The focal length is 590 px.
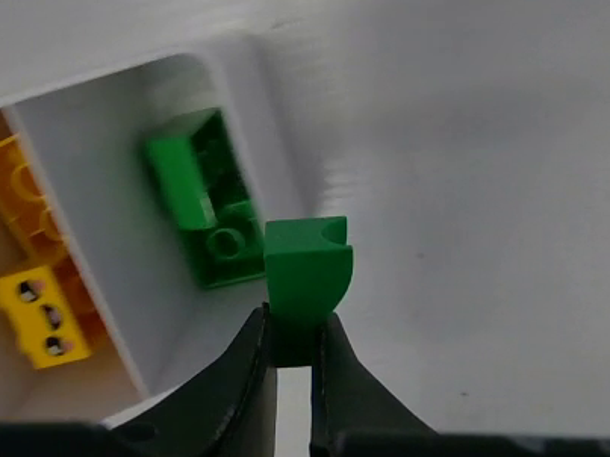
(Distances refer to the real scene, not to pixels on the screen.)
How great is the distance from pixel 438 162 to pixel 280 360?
0.15 m

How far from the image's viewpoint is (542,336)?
26.1cm

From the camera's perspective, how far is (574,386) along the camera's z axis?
270 mm

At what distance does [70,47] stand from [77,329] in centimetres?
11.2

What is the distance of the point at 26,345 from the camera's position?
187 millimetres

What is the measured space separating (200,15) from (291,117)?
0.05m

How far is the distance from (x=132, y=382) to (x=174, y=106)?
0.350 feet

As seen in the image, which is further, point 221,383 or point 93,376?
point 93,376

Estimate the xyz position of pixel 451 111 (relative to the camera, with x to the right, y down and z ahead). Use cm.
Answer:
(5.6, -4.5, 22.7)

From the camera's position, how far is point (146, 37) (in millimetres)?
226

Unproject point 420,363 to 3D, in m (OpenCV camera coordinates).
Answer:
(0.054, 0.063, 0.272)

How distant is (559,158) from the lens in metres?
0.23

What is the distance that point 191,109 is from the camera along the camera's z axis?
0.764 feet

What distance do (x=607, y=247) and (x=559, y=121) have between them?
0.195 feet

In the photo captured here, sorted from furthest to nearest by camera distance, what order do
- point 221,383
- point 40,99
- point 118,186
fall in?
point 118,186
point 40,99
point 221,383

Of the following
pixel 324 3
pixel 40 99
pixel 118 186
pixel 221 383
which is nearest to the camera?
pixel 221 383

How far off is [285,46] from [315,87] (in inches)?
0.73

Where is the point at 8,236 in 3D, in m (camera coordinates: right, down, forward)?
(-0.104, 0.003, 0.210)

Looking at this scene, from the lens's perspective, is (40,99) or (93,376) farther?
(93,376)

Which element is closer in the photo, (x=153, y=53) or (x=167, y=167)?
(x=167, y=167)

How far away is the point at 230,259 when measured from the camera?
231 mm

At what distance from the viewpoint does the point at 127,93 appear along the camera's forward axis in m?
0.22

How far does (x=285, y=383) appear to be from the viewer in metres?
0.10
